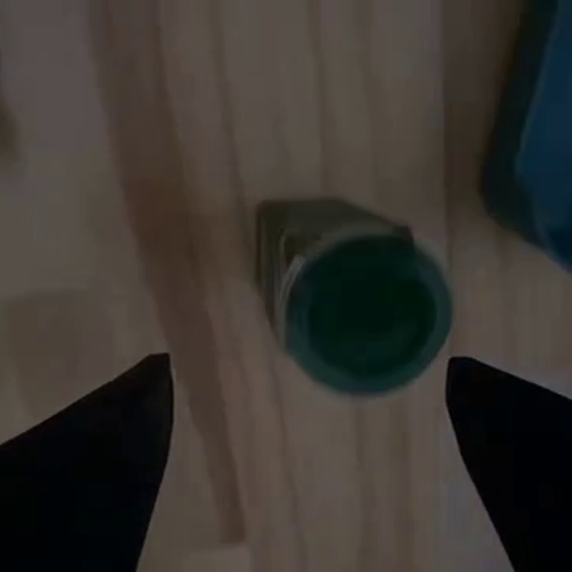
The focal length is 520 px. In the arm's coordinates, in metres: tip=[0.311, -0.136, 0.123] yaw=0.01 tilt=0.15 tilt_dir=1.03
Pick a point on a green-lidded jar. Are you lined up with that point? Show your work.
Green-lidded jar: pixel (351, 285)
Where the gripper would land: (305, 342)
Error right in the picture: about 0.011 m
Error up in the picture: about 0.015 m
Picture right, in the arm's axes = (cos(yaw), sin(yaw)) = (cos(0.01), sin(0.01)) = (1.000, 0.010)
Picture up, in the arm's axes = (-sin(yaw), cos(yaw)) = (-0.010, 1.000)
Move = error right * picture right + error up * picture up = 0.011 * (1.000, 0.010) + 0.015 * (-0.010, 1.000) = (0.011, 0.015) m
Goal = tip + move = (0.311, -0.136) + (0.011, 0.015) = (0.322, -0.121) m
Length of the move = sqrt(0.011^2 + 0.015^2) = 0.019 m
Lined up (within 0.02 m)? 0.019 < 0.02, so yes
